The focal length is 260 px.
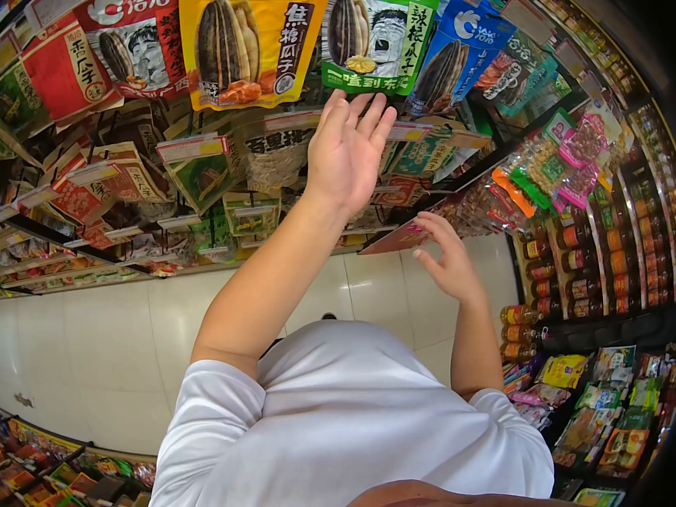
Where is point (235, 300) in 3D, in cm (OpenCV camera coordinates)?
(-11.3, 5.3, 27.2)

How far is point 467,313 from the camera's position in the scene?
0.38 meters

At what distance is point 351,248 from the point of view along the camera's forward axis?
150.2 cm

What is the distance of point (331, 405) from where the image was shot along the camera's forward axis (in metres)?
0.24

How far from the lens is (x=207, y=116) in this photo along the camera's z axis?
34.3cm

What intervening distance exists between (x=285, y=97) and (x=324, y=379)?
361mm

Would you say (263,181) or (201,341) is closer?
(201,341)

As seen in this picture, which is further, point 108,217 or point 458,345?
point 108,217

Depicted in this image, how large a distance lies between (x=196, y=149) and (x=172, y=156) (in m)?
0.04

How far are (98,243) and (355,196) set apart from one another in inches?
32.86

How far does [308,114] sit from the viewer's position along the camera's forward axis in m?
0.31

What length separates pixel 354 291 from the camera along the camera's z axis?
61.77 inches

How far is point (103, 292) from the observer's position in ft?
4.66

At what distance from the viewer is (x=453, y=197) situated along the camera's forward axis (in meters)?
0.73

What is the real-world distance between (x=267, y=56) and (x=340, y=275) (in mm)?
1439

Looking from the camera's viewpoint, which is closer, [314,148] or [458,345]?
[314,148]

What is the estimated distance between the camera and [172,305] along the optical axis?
1.18 m

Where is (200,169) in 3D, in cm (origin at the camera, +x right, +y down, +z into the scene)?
(-22.5, -14.2, 37.3)

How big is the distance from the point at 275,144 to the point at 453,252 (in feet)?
1.16

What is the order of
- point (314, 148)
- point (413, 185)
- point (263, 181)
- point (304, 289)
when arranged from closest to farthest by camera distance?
point (314, 148) < point (304, 289) < point (263, 181) < point (413, 185)

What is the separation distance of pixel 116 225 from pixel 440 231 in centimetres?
86.1

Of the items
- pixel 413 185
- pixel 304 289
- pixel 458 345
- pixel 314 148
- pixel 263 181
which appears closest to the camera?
pixel 314 148

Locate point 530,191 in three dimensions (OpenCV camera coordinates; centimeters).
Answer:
(46.1, -14.6, 48.0)
